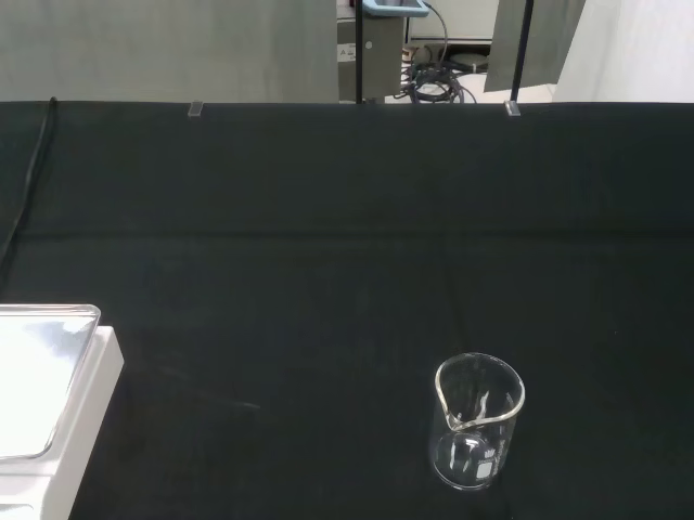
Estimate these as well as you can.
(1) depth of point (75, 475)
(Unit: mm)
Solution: 505 millimeters.
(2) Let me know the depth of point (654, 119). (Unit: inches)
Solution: 37.8 inches.
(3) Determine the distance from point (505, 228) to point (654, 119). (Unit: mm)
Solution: 360 millimeters.
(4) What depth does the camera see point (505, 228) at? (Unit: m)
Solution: 0.767 meters.
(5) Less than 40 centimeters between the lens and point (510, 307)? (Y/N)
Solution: N.
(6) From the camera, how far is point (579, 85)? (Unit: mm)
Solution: 1761 millimeters.
